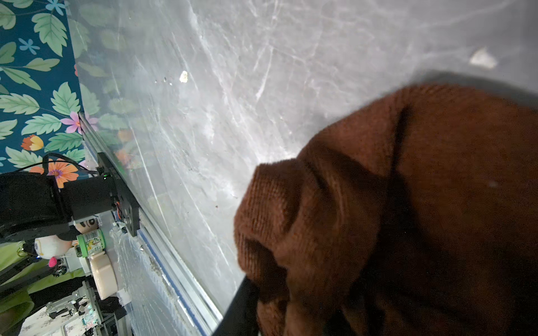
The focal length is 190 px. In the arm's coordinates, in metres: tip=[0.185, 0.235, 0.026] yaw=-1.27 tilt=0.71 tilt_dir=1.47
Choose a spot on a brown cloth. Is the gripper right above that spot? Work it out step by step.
Brown cloth: at (407, 203)
Where the gripper would land: (299, 249)
Error right in the picture ≈ 0.048 m
Error up in the picture ≈ 0.042 m
Picture right, in the arm's axes = (cos(yaw), sin(yaw)) = (cos(-1.27), sin(-1.27)) = (0.296, -0.955)
Picture up, in the arm's axes = (-sin(yaw), cos(yaw)) = (0.955, 0.296)
Move = error right × picture right + error up × picture up = 0.048 × (0.296, -0.955) + 0.042 × (0.955, 0.296) = (0.054, -0.033) m
Goal = tip + move = (0.185, 0.235) + (0.054, -0.033) = (0.239, 0.202) m
Length of the move = √(0.054² + (-0.033)²) = 0.063 m
Lined up (within 0.02 m)? 0.063 ≥ 0.02, so no
